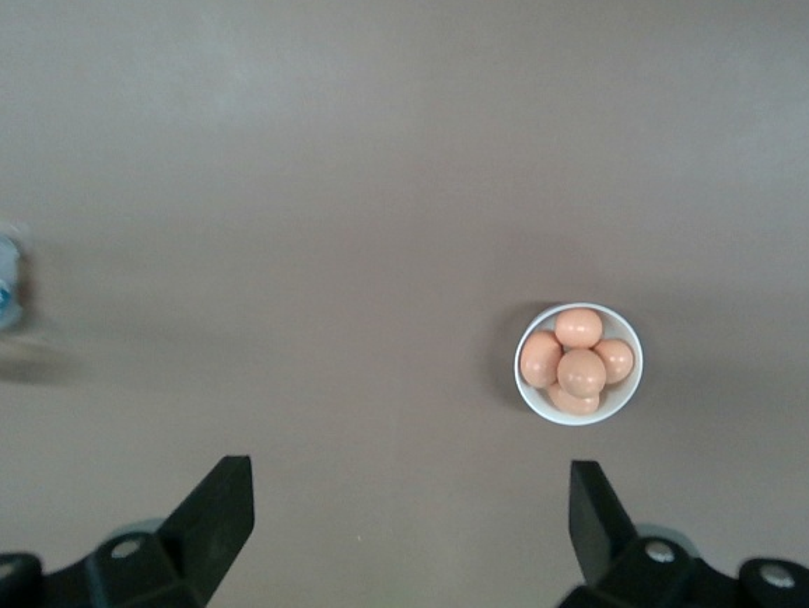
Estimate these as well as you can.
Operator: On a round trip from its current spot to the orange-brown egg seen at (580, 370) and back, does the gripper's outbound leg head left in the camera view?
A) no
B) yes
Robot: A
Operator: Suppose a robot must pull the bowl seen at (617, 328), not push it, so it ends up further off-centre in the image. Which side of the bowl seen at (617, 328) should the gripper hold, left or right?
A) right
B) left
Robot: A
